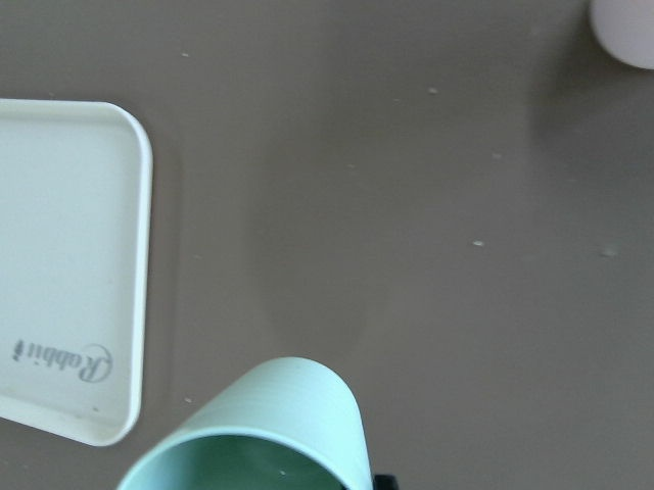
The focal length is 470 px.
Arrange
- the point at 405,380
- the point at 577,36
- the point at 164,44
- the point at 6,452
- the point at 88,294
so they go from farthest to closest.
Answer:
the point at 6,452 > the point at 88,294 > the point at 164,44 > the point at 405,380 > the point at 577,36

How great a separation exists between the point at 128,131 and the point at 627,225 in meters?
0.282

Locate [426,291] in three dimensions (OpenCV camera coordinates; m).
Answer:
(0.052, 0.025, 0.249)

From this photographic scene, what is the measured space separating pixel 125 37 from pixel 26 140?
10.3cm

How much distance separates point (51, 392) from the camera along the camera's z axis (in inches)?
13.02

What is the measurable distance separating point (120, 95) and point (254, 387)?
0.760 feet

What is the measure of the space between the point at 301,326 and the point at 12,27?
0.942 ft

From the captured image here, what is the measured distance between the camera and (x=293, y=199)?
0.882 ft

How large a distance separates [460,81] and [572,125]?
5.8 cm

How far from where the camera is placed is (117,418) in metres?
0.314

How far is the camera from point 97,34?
0.993ft

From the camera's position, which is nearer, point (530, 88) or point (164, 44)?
point (530, 88)

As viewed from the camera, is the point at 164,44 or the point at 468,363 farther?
the point at 164,44

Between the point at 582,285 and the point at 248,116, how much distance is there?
7.81 inches

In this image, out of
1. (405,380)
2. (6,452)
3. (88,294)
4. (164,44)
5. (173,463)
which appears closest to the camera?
(173,463)

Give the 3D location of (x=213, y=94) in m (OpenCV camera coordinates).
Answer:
(-0.068, -0.089, 0.280)

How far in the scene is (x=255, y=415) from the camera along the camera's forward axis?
0.132 meters

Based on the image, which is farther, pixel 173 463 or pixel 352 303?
pixel 352 303

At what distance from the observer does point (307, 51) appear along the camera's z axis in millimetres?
262

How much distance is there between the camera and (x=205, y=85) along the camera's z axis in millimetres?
281

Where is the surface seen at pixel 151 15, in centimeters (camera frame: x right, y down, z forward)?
(-10.8, -14.0, 29.0)

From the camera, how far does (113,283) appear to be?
308 millimetres

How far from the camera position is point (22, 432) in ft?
1.122
